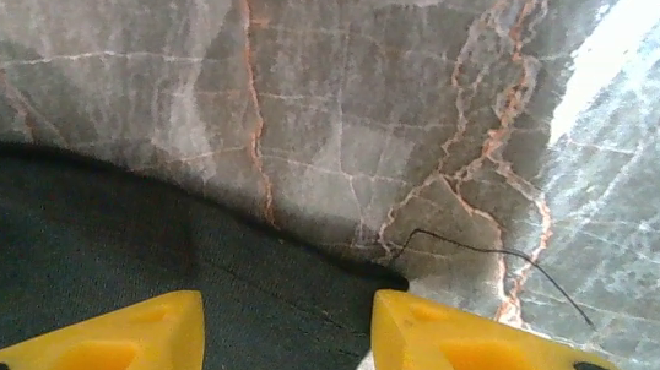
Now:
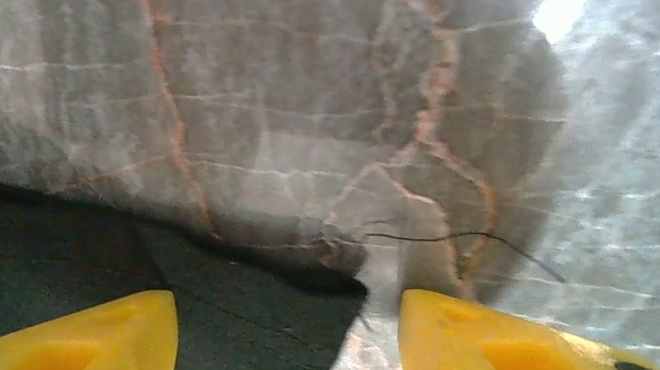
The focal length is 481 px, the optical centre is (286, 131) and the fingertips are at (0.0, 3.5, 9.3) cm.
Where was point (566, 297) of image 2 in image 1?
[612, 326]
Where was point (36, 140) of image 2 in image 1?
[125, 121]
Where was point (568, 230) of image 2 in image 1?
[624, 260]
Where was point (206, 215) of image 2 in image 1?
[271, 206]
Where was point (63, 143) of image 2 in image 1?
[149, 127]
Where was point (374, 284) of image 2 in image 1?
[423, 290]
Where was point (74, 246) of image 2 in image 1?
[135, 220]
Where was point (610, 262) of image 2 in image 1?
out of view
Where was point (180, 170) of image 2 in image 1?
[254, 163]
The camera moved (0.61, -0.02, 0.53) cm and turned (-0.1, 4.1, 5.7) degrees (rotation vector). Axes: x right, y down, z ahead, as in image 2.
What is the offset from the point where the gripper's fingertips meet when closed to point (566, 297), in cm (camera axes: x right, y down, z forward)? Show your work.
In image 1: (612, 326)
Lens distortion: small, but the shift is too small to rely on once the turn is undone
Depth by eye ≈ 8.7 cm
Right of the camera = (x - centre x) · depth / focal length = (566 - 286) · 8.7 / 481 = 5.1 cm
Down from the camera = (y - centre y) · depth / focal length = (297 - 131) · 8.7 / 481 = 3.0 cm
Offset = (right, down, depth) - fingertips = (5.1, 3.0, 8.7) - (0.0, 3.5, 9.3) = (5.1, -0.5, -0.6) cm
Would the fingertips close on that exact spot? no
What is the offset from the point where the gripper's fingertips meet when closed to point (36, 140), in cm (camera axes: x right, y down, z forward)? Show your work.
In image 1: (125, 121)
Lens distortion: small
With the camera's turn undone = (125, 121) rotated by (0.1, -4.1, -5.7) degrees = (86, 138)
Shift in x = 86 - 36 = 50 px
Pixels from centre = 86 - 286 = -200 px
Depth = (focal length · move right - pixels from centre · move ahead) / shift = (481 · 0.61 - (-200) · 0.53) / 50 = (293.41 - (-106)) / 50 = 399.41 / 50 = 8.0 cm
Right of the camera = (x - centre x) · depth / focal length = (36 - 286) · 8.0 / 481 = -4.2 cm
Down from the camera = (y - centre y) · depth / focal length = (140 - 131) · 8.0 / 481 = 0.1 cm
Offset = (right, down, depth) - fingertips = (-4.2, 0.1, 8.0) - (0.0, 3.5, 9.3) = (-4.2, -3.4, -1.3) cm
Would the fingertips close on that exact spot? no
